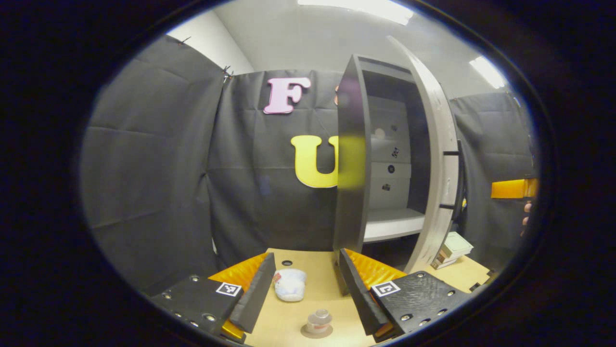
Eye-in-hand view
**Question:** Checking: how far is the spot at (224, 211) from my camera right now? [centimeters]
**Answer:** 83.2

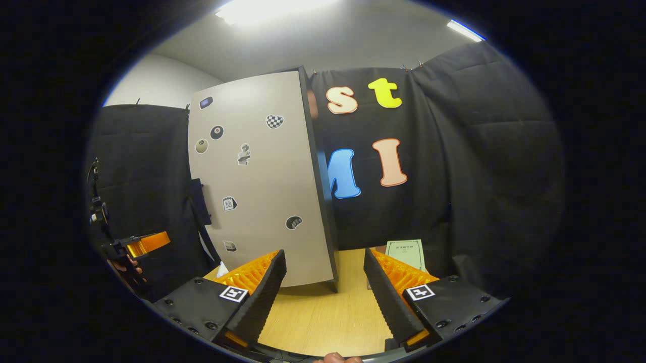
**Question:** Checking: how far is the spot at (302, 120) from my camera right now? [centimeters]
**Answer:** 40.9

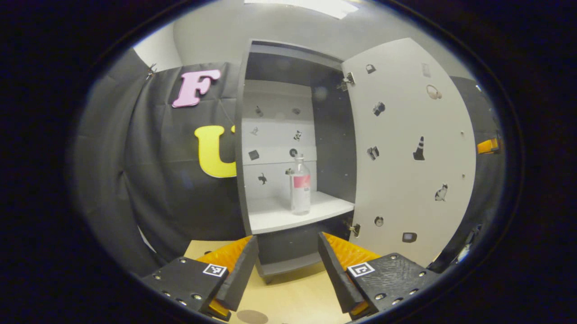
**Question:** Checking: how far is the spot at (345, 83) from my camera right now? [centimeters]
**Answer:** 45.3

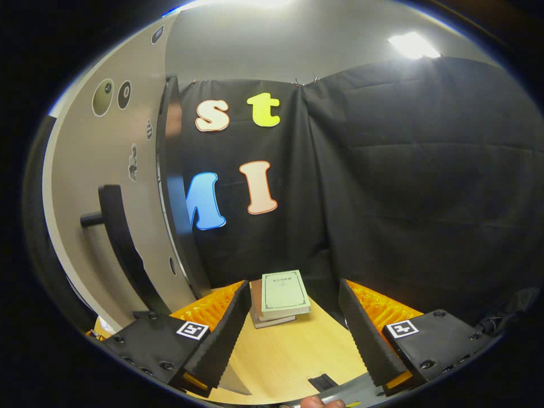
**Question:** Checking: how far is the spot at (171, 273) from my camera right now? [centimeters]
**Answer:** 31.6

